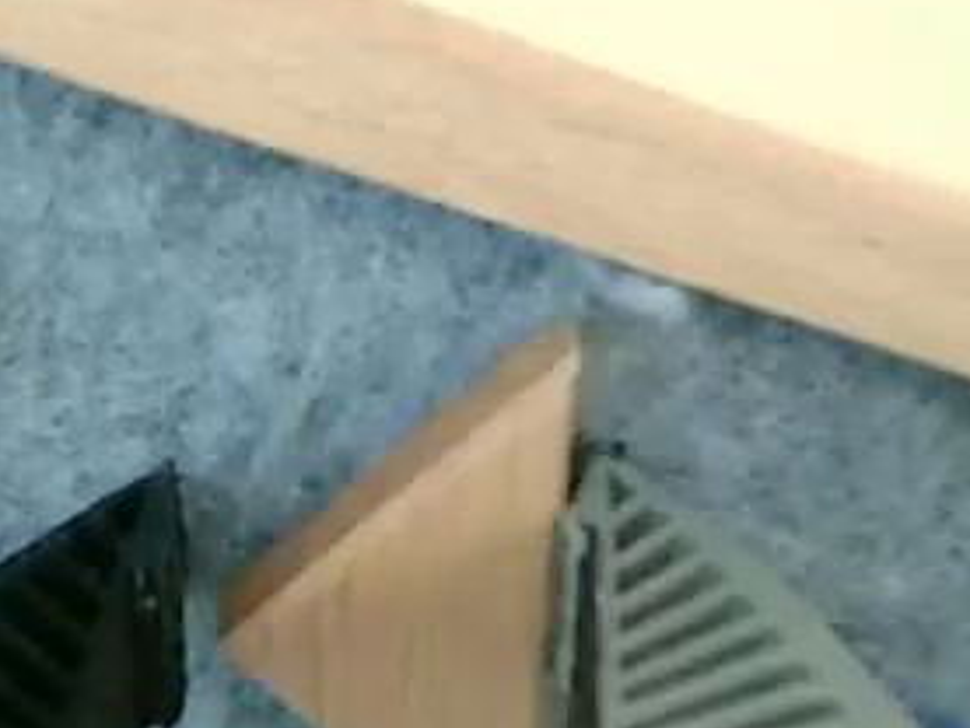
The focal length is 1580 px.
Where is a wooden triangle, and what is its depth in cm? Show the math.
Pixel: (425, 621)
Endpoints: (237, 580), (550, 612)
Size in pixels = sqrt((550 - 237)^2 + (612 - 580)^2) = 315 px
Actual size ≈ 2.3 cm
Depth = focal length * actual size / size in pixels = 1580 * 2.3 / 315 = 11.5 cm
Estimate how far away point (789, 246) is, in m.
0.10
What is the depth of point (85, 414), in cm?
11.5
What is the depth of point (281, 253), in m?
0.11
